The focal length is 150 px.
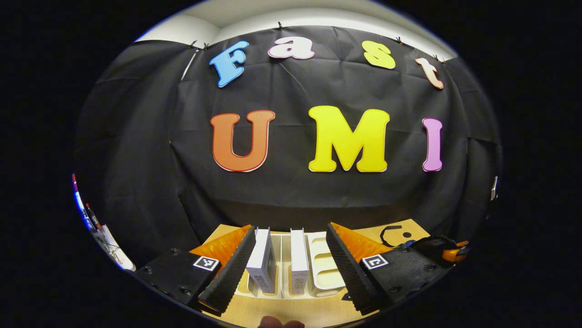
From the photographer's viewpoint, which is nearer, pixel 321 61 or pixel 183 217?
pixel 321 61

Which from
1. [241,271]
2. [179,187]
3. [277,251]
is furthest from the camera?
[179,187]

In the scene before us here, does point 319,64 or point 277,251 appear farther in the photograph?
point 319,64

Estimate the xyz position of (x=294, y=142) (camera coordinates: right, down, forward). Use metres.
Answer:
(0.013, -0.100, 0.528)

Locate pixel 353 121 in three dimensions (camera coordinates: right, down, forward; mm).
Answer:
(236, -189, 484)

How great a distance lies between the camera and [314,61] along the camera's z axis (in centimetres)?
46.8

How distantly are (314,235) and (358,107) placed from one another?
52.4 centimetres

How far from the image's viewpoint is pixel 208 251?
0.080 metres

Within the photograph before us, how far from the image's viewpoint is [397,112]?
442mm

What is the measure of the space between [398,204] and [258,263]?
2.138 ft

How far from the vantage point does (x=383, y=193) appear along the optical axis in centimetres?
50.1

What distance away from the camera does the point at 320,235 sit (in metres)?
0.350

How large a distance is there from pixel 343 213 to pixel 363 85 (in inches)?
24.32

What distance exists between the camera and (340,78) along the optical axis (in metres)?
0.464

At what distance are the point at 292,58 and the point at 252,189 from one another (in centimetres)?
68.7

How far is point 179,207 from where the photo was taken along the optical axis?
586 millimetres

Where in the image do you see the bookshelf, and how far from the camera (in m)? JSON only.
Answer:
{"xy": [325, 273], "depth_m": 0.240}

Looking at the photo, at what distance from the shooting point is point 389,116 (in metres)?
0.452
